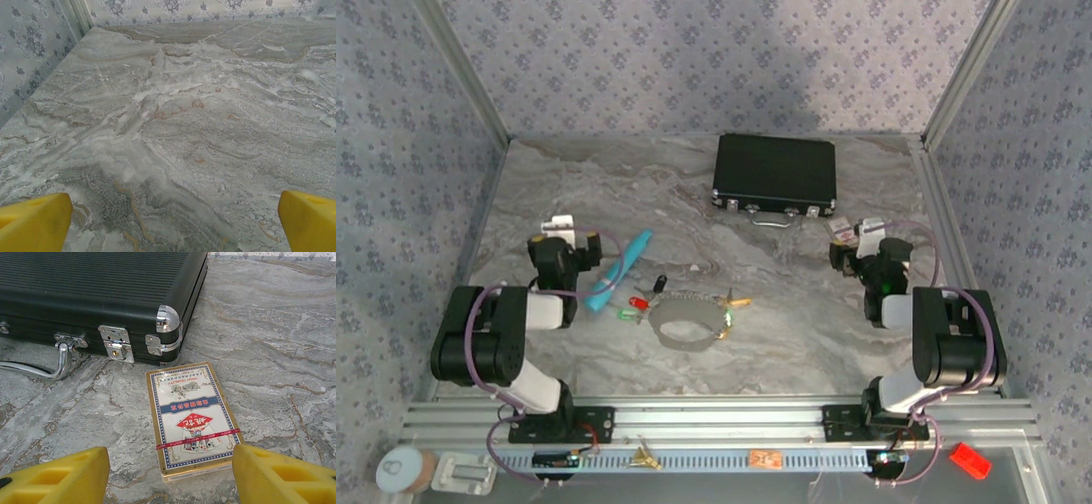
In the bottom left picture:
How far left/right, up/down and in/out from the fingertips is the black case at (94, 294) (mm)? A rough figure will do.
That's 65 mm left, 62 mm up and 123 mm forward.
